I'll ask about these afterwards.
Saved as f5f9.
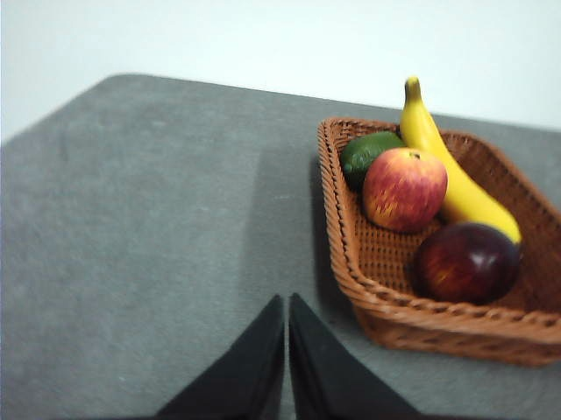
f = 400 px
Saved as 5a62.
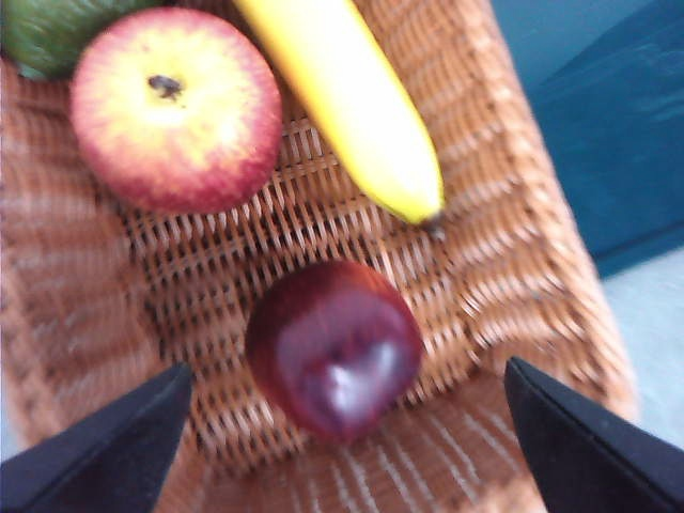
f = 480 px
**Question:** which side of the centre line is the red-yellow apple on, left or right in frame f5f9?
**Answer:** Right

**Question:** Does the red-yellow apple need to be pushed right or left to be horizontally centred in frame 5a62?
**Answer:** Right

